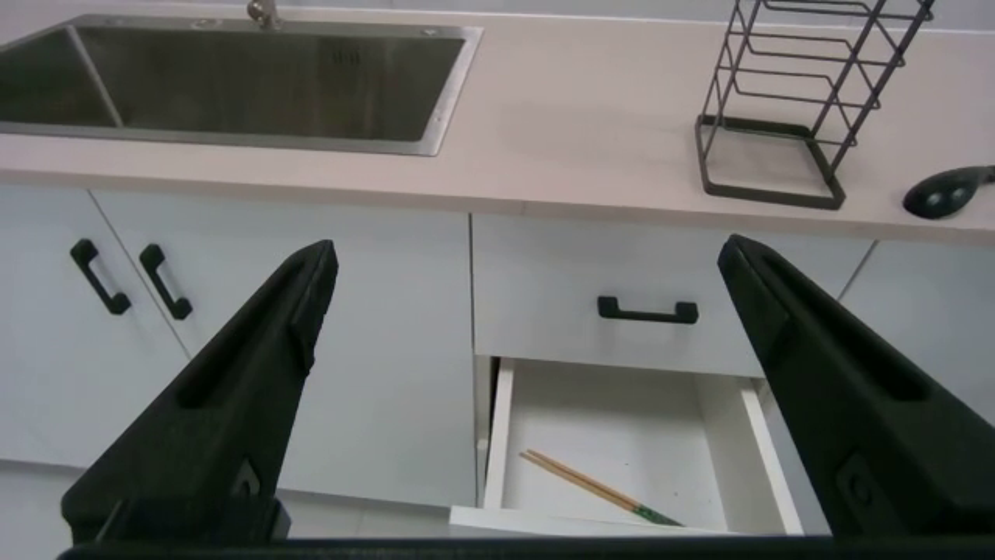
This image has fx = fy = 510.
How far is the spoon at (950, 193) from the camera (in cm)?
45.1
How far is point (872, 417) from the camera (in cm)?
7.8
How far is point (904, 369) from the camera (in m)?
0.083
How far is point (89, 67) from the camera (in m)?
0.869
